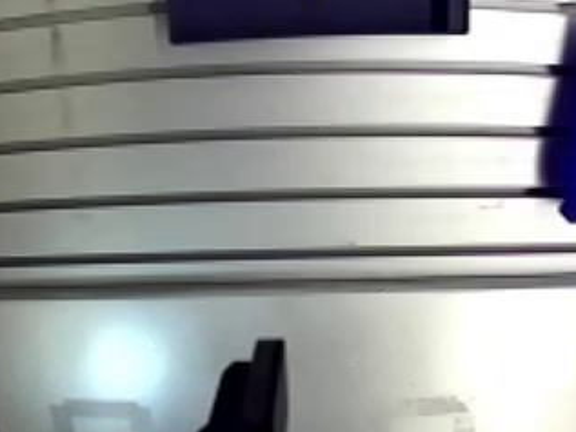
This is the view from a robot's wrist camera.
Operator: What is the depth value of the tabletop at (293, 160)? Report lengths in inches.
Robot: 21.1 in.
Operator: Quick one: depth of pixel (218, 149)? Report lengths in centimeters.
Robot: 53.2 cm.
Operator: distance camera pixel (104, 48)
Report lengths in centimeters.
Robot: 50.6 cm.
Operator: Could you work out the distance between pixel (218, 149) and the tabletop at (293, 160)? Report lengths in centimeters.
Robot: 5.8 cm.
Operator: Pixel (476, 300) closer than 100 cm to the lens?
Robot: Yes.
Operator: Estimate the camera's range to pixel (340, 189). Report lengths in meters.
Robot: 0.547 m.
